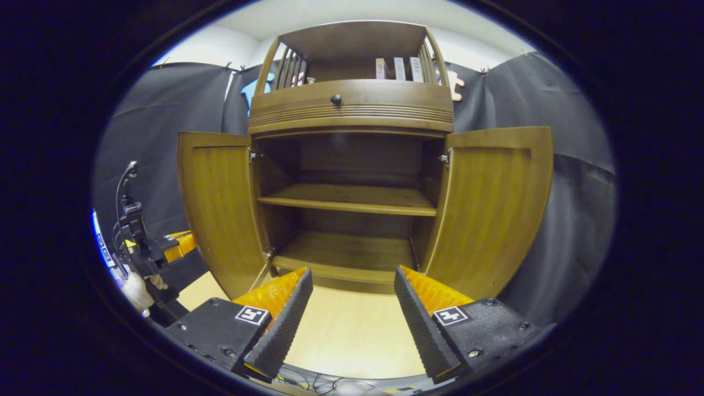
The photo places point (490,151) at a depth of 17.0 cm.
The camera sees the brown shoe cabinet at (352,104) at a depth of 29.7 cm.
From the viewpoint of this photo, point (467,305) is 6.3 cm away.
